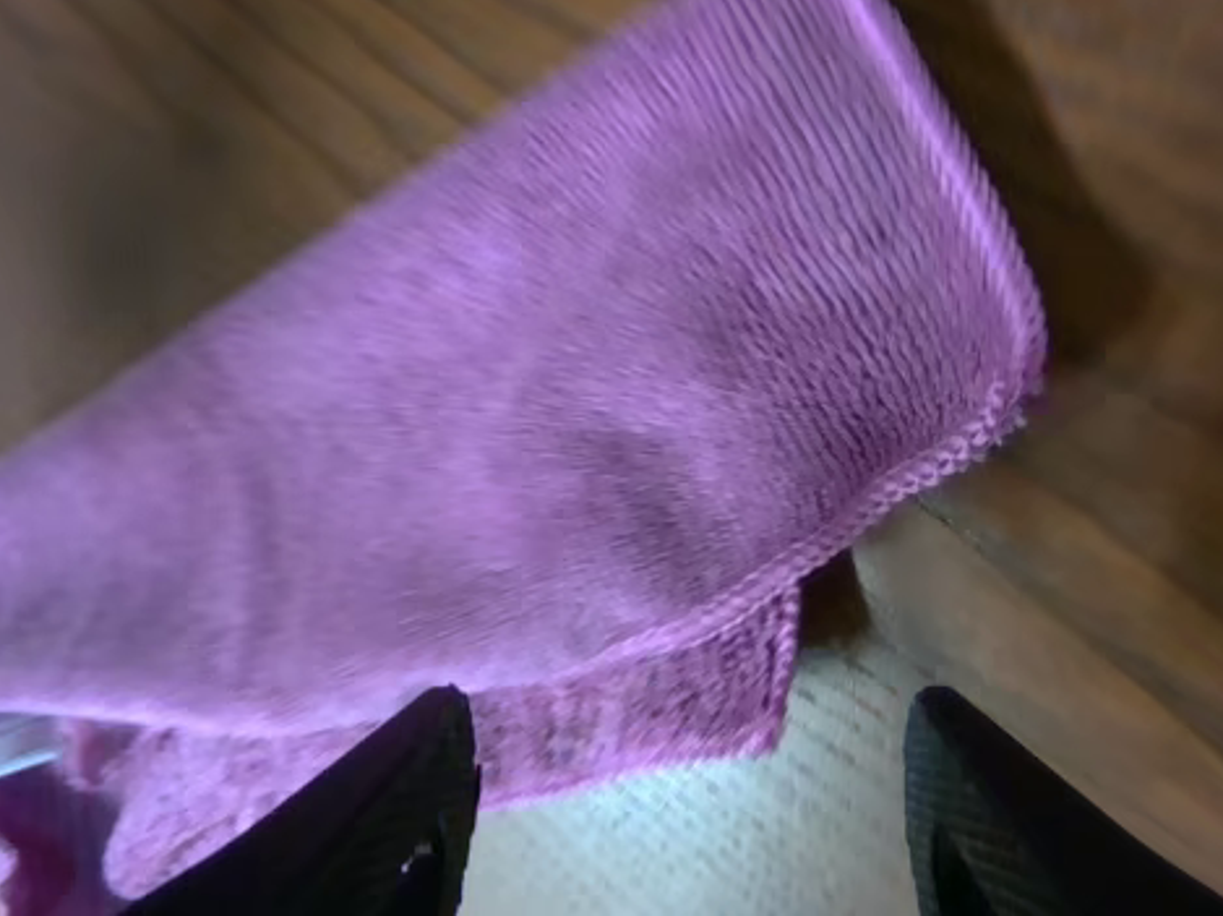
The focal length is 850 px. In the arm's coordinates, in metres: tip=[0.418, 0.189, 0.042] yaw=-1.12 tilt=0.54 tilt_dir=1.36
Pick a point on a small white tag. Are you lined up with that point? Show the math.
Small white tag: at (14, 737)
Where the gripper would land: (797, 638)
Error right in the picture ~ -0.213 m
Error up in the picture ~ -0.058 m
Picture right, in the arm's axes = (cos(yaw), sin(yaw)) = (cos(-1.12), sin(-1.12)) = (0.436, -0.900)
Picture up, in the arm's axes = (-sin(yaw), cos(yaw)) = (0.900, 0.436)
Move = error right * picture right + error up * picture up = -0.213 * (0.436, -0.900) + (-0.058) * (0.900, 0.436) = (-0.145, 0.166) m
Target = tip + move = (0.418, 0.189) + (-0.145, 0.166) = (0.273, 0.355) m
Distance to move = sqrt((-0.145)**2 + 0.166**2) = 0.220 m
Lined up (within 0.02 m)? 0.220 >= 0.02, so no
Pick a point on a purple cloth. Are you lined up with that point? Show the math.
Purple cloth: at (488, 468)
Where the gripper would land: (797, 638)
Error right in the picture ~ -0.059 m
Error up in the picture ~ 0.023 m
Picture right, in the arm's axes = (cos(yaw), sin(yaw)) = (cos(-1.12), sin(-1.12)) = (0.436, -0.900)
Picture up, in the arm's axes = (-sin(yaw), cos(yaw)) = (0.900, 0.436)
Move = error right * picture right + error up * picture up = -0.059 * (0.436, -0.900) + 0.023 * (0.900, 0.436) = (-0.005, 0.063) m
Target = tip + move = (0.418, 0.189) + (-0.005, 0.063) = (0.413, 0.252) m
Distance to move = sqrt((-0.005)**2 + 0.063**2) = 0.063 m
Lined up (within 0.02 m)? 0.063 >= 0.02, so no
